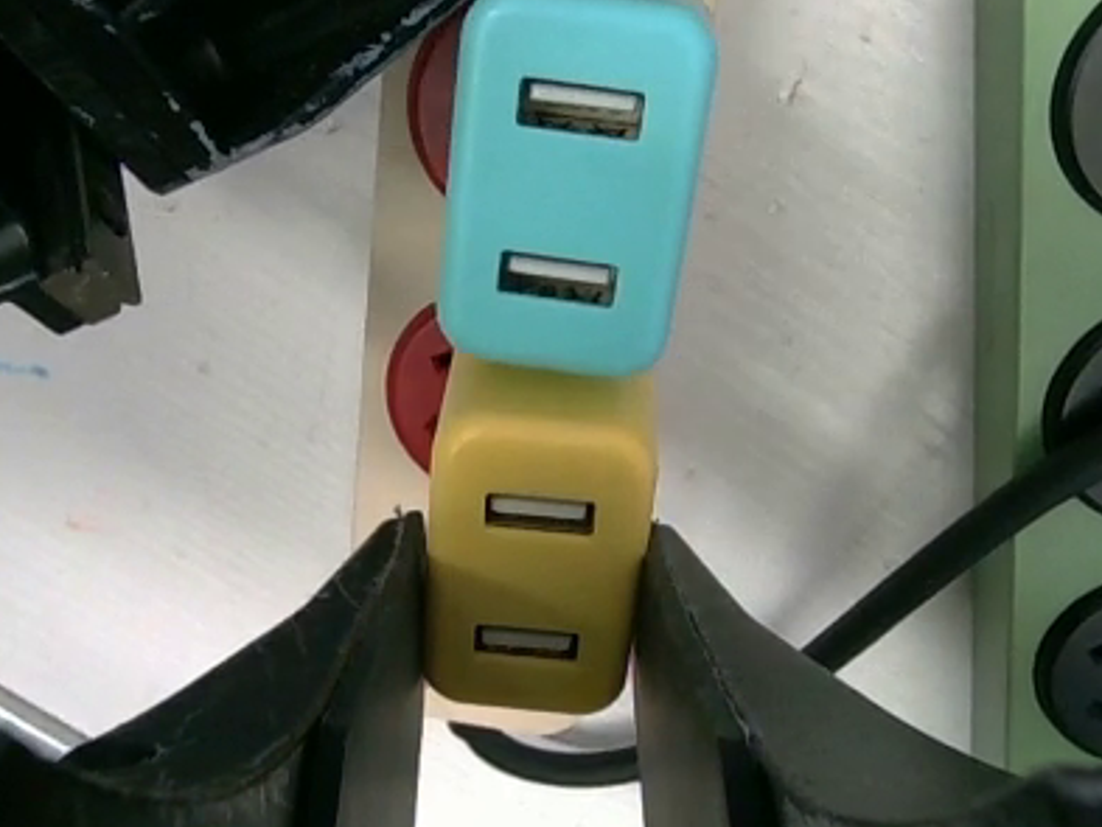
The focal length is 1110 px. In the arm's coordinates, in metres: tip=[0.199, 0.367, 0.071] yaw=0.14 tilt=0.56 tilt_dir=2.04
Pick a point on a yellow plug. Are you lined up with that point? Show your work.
Yellow plug: pixel (539, 455)
Going straight down, the gripper lands at: (531, 548)
Error right in the image ~ 0.005 m
Error up in the image ~ 0.021 m
Image right, in the arm's axes = (cos(yaw), sin(yaw)) = (cos(0.14), sin(0.14)) = (0.990, 0.140)
Image up, in the arm's axes = (-sin(yaw), cos(yaw)) = (-0.140, 0.990)
Move = error right * image right + error up * image up = 0.005 * (0.990, 0.140) + 0.021 * (-0.140, 0.990) = (0.002, 0.021) m
Goal = tip + move = (0.199, 0.367) + (0.002, 0.021) = (0.201, 0.388) m
Length of the move = sqrt(0.002**2 + 0.021**2) = 0.021 m
Lined up (within 0.02 m)? 0.021 >= 0.02, so no
